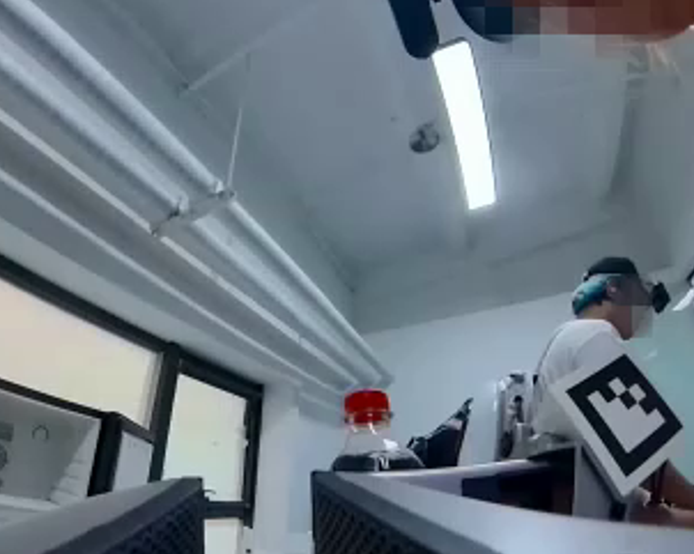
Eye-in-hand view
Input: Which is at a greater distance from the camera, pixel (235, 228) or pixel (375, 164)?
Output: pixel (375, 164)
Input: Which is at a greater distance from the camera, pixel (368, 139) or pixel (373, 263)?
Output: pixel (373, 263)
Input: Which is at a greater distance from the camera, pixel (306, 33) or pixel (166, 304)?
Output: pixel (306, 33)
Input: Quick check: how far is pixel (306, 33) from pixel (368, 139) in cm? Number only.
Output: 88
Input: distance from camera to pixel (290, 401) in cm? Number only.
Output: 239
